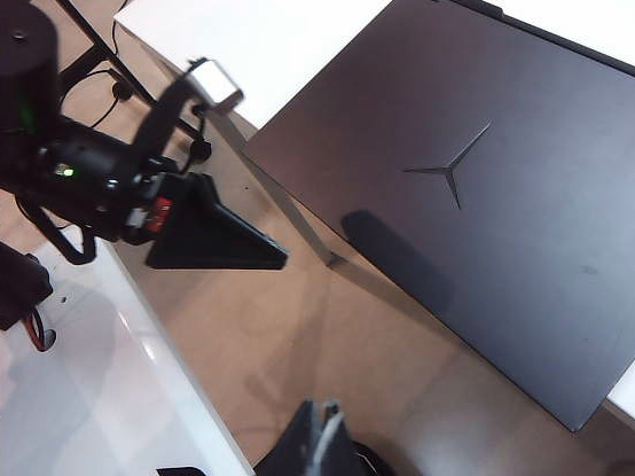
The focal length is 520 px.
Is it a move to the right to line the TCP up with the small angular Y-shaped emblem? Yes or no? Yes.
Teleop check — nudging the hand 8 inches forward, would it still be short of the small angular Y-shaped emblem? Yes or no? Yes.
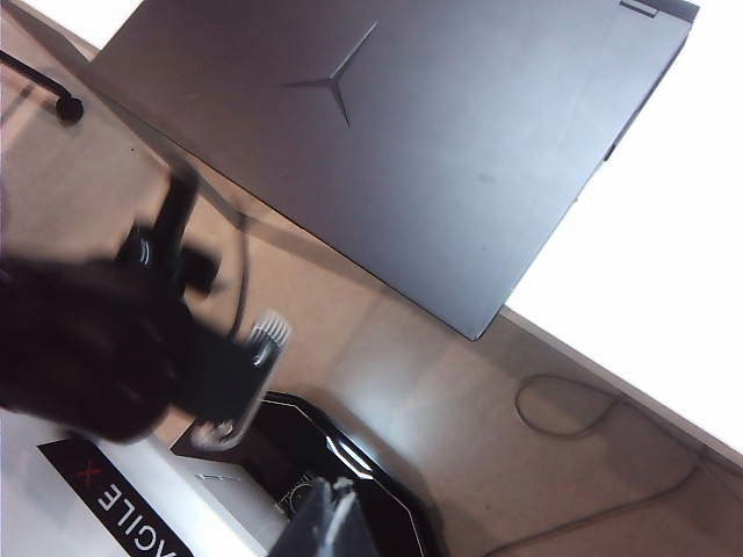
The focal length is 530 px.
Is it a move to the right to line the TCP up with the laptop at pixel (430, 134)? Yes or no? Yes.
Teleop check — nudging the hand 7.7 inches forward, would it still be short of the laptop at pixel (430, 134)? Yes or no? Yes.
